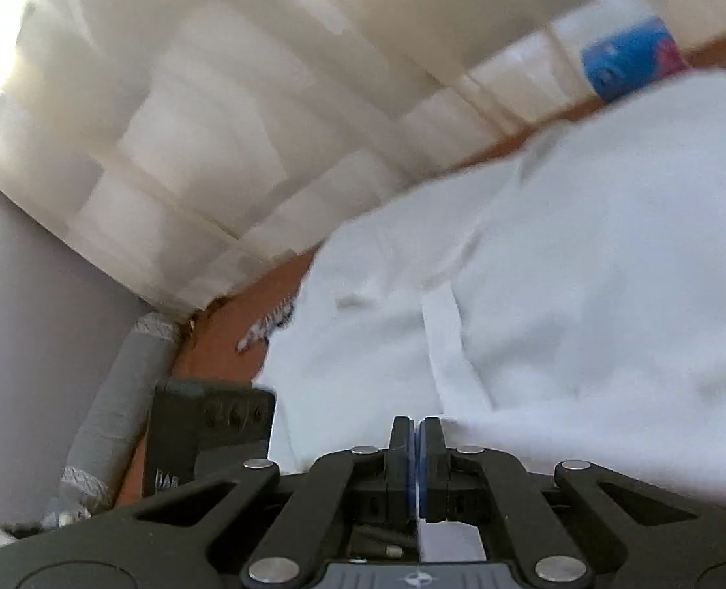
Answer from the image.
- How far off is pixel (657, 210) from whoever took this picture? No need to be exact.
- Pixel (657, 210) sits about 32 centimeters away.
- For this image, determine the depth of pixel (122, 167). No need to be exact.
- I'd say 102 centimeters.
- The curtain at pixel (157, 38) — depth? No need to be exact.
- Approximately 73 centimeters.
- Can you tell if pixel (303, 519) is more than 10 centimeters away from the camera? Answer yes or no.
- no
- I want the one farther from the camera, pixel (233, 266) or pixel (547, 344).
- Pixel (233, 266) lies farther out.
- Say the depth of pixel (259, 53). No need to be exact.
- Pixel (259, 53) sits about 73 centimeters away.
